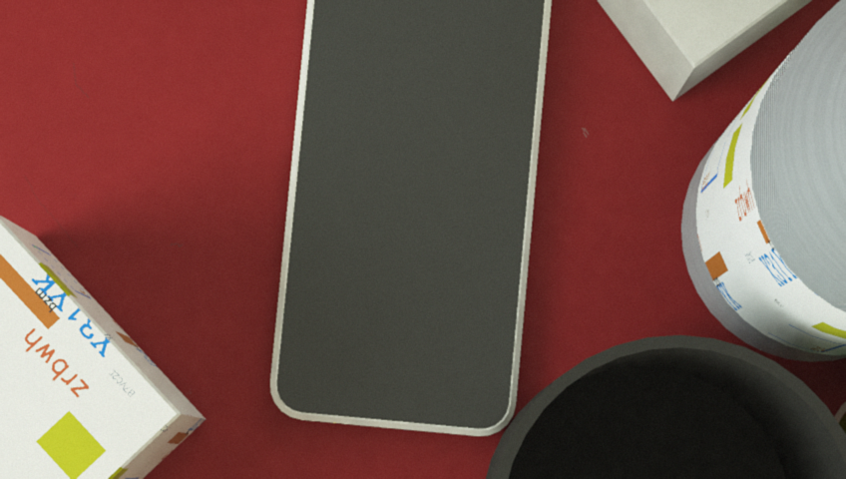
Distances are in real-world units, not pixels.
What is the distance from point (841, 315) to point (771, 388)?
6.1 centimetres

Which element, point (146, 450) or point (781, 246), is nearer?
point (781, 246)

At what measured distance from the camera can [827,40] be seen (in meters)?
0.48

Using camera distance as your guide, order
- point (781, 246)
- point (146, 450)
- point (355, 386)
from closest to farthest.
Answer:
point (781, 246) → point (146, 450) → point (355, 386)

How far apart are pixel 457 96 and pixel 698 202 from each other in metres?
0.08

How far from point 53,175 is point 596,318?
163mm

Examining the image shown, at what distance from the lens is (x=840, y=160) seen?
1.539 ft

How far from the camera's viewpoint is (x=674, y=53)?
0.63 m

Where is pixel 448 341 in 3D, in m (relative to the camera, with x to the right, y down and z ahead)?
(0.007, 0.029, 0.666)

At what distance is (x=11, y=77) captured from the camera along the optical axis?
682mm

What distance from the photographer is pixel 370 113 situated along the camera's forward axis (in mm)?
672

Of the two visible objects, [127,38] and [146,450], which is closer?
[146,450]

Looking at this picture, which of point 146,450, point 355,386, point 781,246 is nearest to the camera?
point 781,246

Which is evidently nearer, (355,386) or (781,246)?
(781,246)

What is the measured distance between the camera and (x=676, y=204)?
677 millimetres

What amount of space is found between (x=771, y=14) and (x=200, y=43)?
16.8 cm

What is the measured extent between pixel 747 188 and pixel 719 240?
65mm

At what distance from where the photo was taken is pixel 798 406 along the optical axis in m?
0.58

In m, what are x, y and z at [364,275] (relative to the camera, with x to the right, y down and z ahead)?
(-0.017, 0.010, 0.668)

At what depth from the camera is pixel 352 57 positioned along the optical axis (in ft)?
2.21

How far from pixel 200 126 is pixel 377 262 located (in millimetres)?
67

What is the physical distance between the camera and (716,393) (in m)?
0.67

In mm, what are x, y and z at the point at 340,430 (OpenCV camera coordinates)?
(-24, 55, 672)
